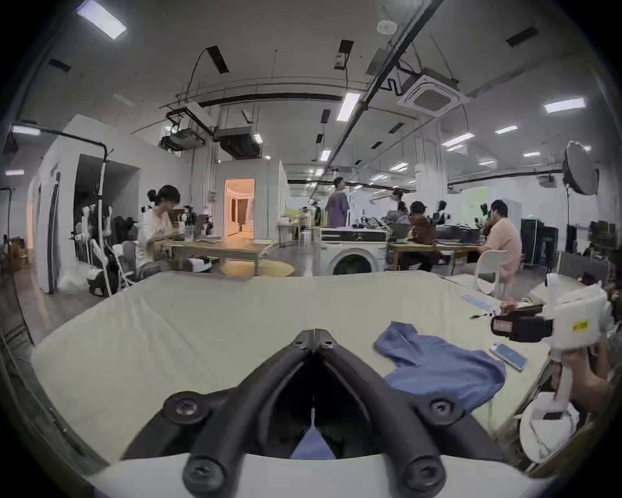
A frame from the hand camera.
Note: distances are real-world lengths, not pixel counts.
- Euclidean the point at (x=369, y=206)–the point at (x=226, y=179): 6.23m
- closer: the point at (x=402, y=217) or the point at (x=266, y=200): the point at (x=402, y=217)
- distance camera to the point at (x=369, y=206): 8.27m
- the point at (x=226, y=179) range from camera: 5.68m
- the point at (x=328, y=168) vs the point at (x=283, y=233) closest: the point at (x=283, y=233)
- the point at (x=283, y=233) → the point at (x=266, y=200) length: 1.30m
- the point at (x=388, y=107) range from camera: 4.92m
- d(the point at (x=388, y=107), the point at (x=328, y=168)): 3.95m
